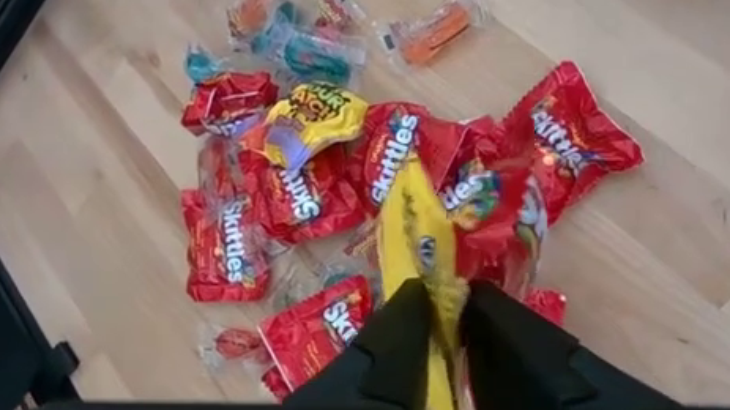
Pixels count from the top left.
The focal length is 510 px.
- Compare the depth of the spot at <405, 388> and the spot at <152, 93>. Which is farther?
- the spot at <152, 93>
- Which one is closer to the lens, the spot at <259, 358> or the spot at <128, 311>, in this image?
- the spot at <259, 358>
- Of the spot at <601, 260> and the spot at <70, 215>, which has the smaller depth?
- the spot at <601, 260>
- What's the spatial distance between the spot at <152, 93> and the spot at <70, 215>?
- 13 cm
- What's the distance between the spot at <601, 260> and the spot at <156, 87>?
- 35 cm
